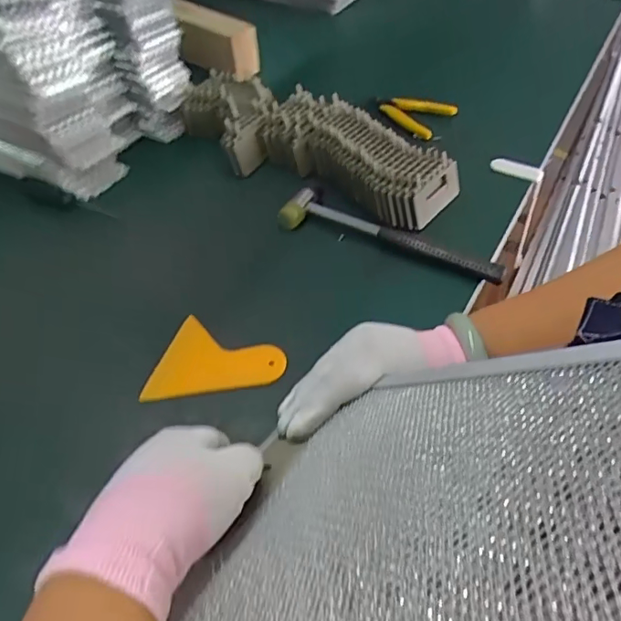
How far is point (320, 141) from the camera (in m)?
0.600
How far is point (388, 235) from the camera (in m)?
0.529
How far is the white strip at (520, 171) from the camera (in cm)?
64.1
